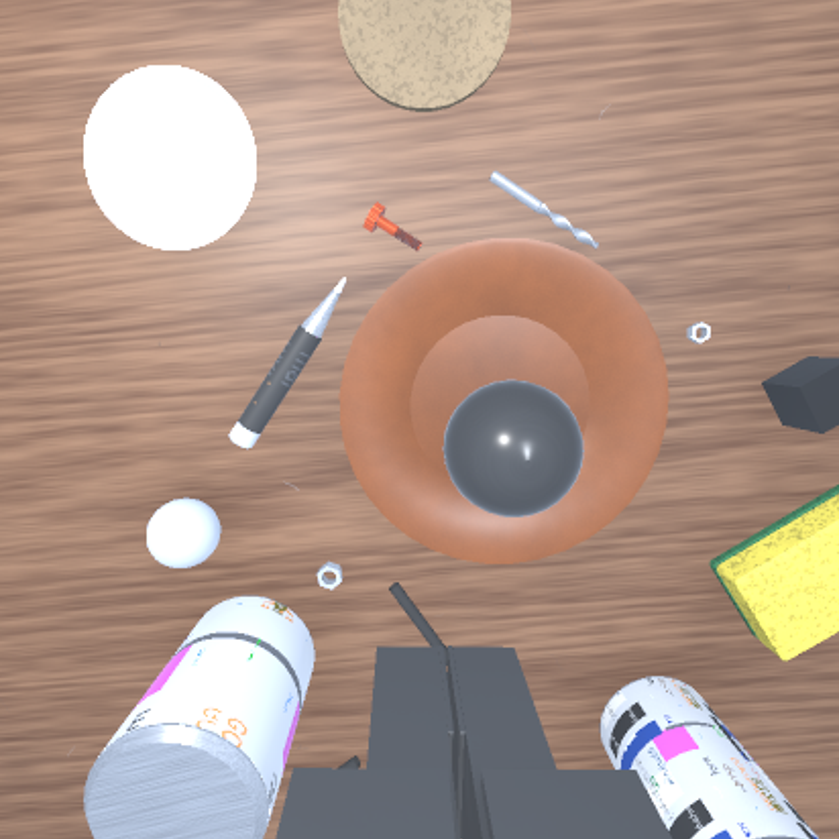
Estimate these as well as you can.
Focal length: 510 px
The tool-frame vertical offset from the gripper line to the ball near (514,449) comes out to 3cm up.
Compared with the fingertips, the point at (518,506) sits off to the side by 4cm to the right.
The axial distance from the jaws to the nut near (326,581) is 17cm.
